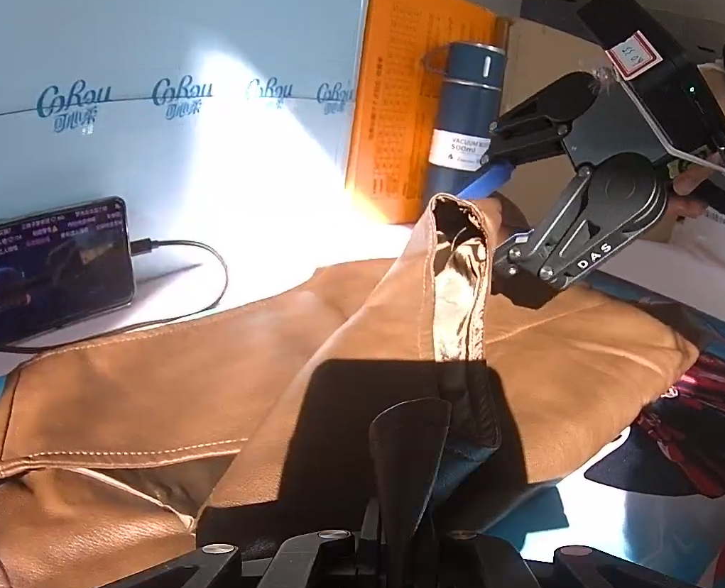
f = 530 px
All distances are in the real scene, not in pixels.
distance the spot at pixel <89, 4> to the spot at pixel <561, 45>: 55.3 cm.
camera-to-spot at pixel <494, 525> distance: 17.8 cm.
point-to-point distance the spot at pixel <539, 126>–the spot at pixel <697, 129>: 11.0 cm.
